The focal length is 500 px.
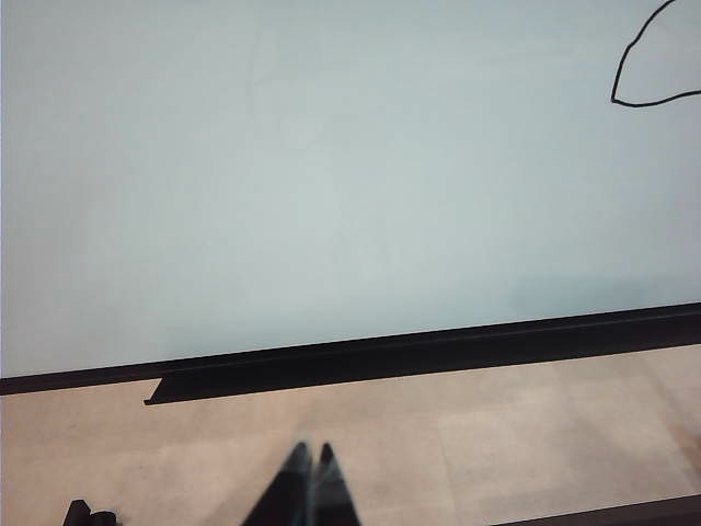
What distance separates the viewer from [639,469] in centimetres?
30.8

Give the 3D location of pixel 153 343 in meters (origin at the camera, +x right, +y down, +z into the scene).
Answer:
(-0.165, 0.064, 0.401)

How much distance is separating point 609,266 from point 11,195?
417 mm

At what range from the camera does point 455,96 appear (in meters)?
0.29

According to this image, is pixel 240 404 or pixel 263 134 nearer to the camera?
pixel 263 134

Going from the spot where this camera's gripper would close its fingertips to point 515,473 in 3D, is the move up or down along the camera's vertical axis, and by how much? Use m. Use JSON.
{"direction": "down", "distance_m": 0.093}

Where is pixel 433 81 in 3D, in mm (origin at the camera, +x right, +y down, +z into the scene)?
(42, -105, 287)

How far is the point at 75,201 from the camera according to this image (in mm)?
324

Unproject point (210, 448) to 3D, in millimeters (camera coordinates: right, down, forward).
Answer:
(-105, 130, 351)

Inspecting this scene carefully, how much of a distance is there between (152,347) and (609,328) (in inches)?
14.56

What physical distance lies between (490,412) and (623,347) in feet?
0.41

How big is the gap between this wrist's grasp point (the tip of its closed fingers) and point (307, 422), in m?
0.28

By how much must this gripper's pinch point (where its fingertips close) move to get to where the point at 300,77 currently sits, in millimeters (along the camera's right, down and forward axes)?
(-24, -144, 188)

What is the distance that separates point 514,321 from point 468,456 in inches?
4.88

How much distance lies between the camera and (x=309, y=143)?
0.31 metres

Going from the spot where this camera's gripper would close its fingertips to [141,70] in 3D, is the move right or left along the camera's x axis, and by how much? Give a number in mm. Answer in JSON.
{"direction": "left", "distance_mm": 112}

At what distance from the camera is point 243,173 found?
1.041 feet

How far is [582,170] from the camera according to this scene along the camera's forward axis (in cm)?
32.6

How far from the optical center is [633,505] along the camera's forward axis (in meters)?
0.29

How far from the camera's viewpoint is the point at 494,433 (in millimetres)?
338

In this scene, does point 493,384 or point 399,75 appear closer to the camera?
point 399,75

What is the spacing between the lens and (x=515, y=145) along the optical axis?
31.3cm

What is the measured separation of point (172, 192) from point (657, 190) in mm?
323

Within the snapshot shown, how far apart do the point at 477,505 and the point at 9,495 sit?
1.013ft
